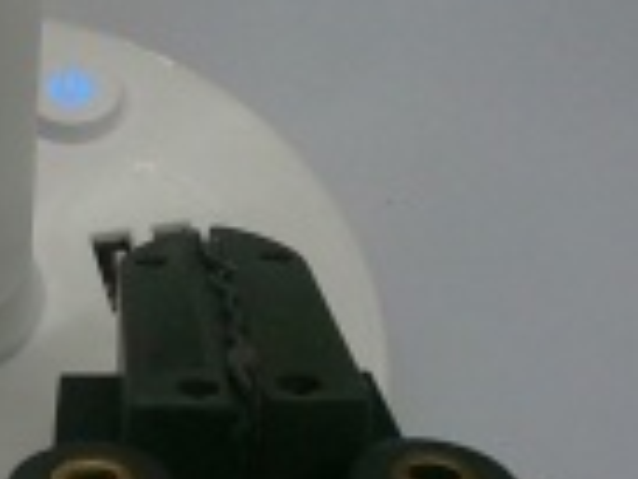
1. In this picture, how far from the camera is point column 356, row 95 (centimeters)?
Approximately 21 cm.
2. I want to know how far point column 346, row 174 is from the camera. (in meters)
Somewhere near 0.20 m.
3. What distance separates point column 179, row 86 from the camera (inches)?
It's about 6 in away.
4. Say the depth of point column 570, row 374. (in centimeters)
Looks like 18 cm.
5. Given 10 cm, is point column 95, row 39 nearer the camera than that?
no
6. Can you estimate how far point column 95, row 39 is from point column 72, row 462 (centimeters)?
10 cm
